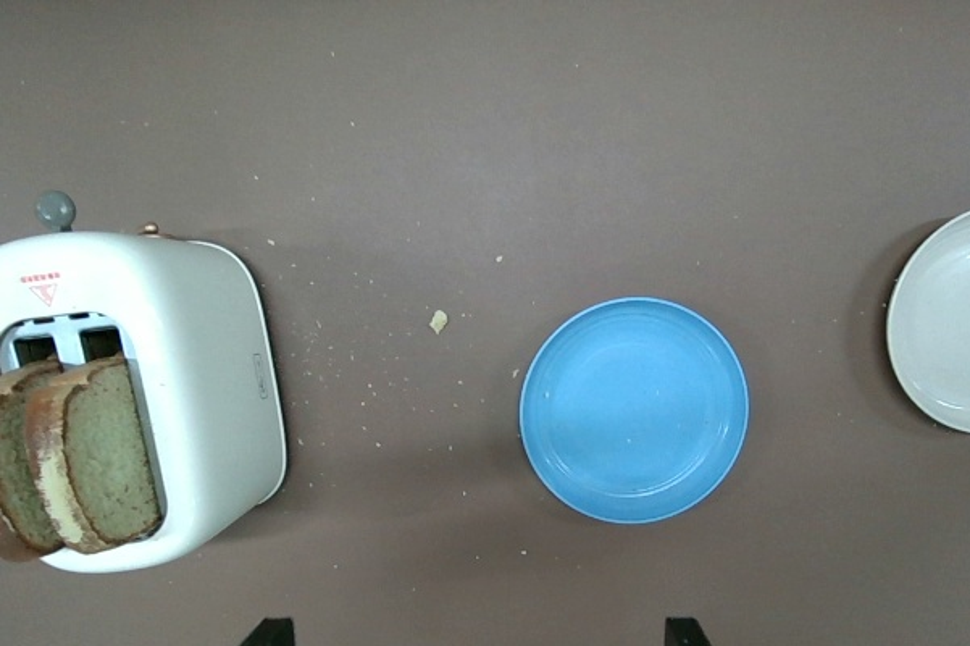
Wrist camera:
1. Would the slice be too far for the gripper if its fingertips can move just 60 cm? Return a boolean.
False
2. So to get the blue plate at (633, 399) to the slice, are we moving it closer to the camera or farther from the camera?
closer
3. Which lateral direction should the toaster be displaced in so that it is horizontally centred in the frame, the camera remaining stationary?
right
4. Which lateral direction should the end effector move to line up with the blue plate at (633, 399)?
right
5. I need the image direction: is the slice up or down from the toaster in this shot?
down
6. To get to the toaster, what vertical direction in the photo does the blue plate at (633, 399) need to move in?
up
